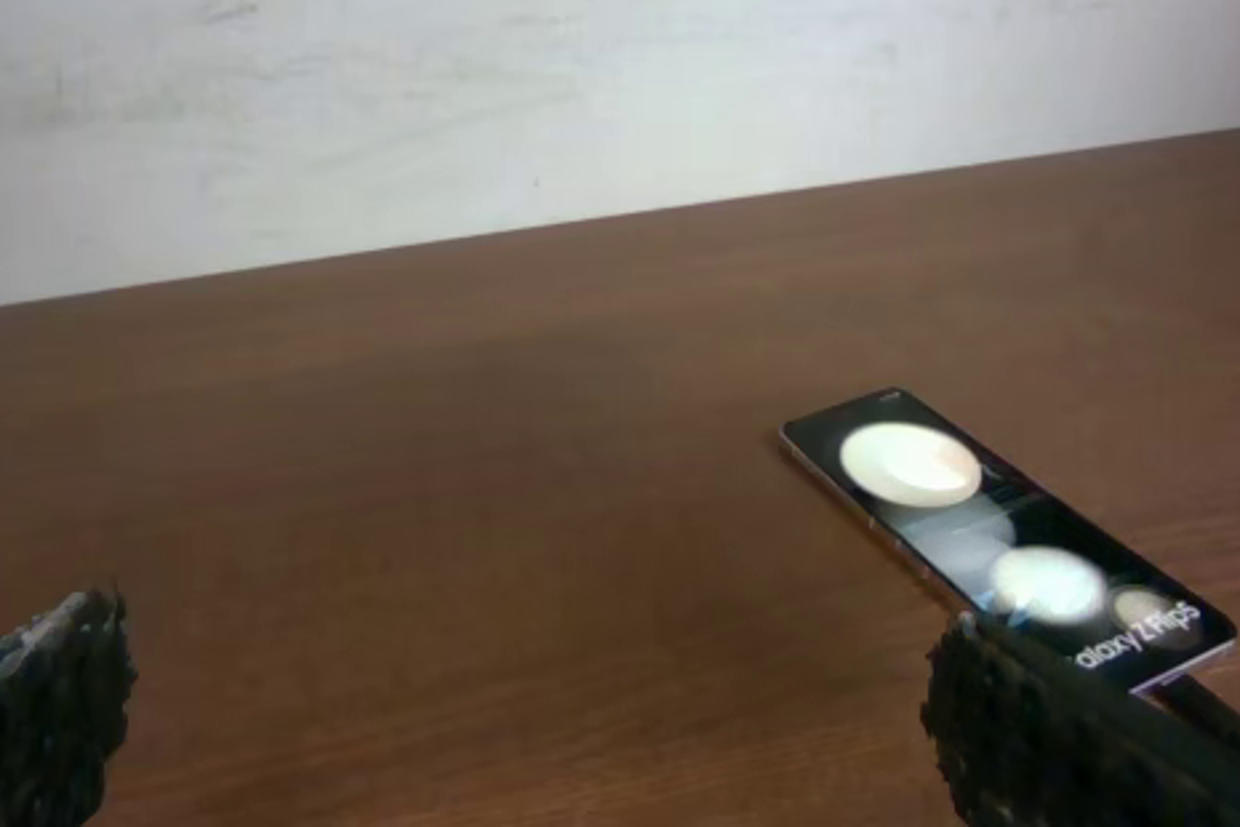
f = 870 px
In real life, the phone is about 16.5 centimetres long.
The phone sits 31.6 centimetres from the camera.
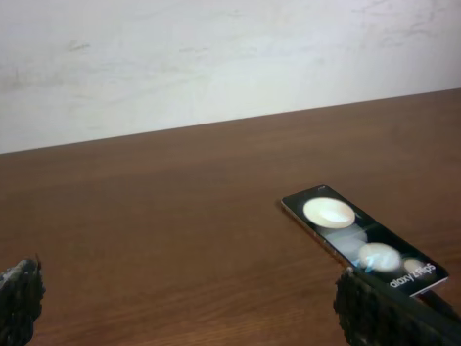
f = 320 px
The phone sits 32.4 centimetres from the camera.
